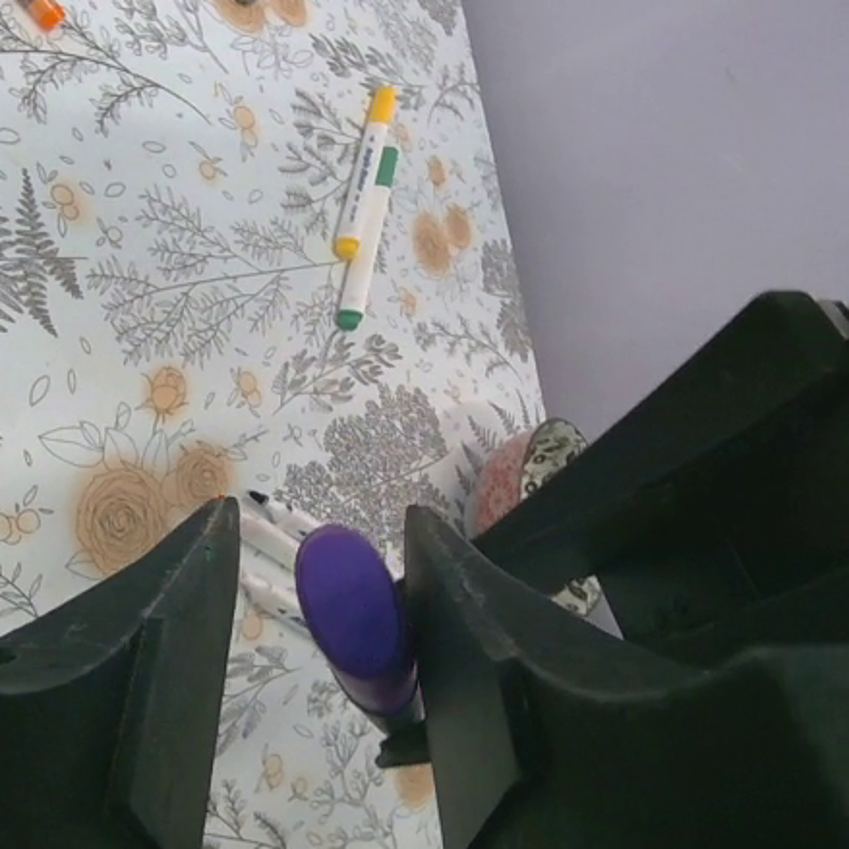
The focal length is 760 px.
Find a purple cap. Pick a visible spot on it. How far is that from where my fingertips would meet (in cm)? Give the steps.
Where the fingertips would meet: at (320, 522), depth ≈ 14.9 cm
Purple cap: at (345, 583), depth ≈ 12.0 cm
Forward = object depth - fingertip depth = 12.0 - 14.9 = -2.9 cm
Right of the fingertips ≈ 0.4 cm
Down from the fingertips ≈ 0.6 cm
Total distance = √(forward² + right² + down²) = √((-2.9)² + 0.4² + 0.6²) = 3.0 cm
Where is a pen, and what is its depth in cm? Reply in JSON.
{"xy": [356, 209], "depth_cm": 40.5}
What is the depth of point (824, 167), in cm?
47.5
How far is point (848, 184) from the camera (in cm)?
46.8
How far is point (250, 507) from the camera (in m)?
0.331
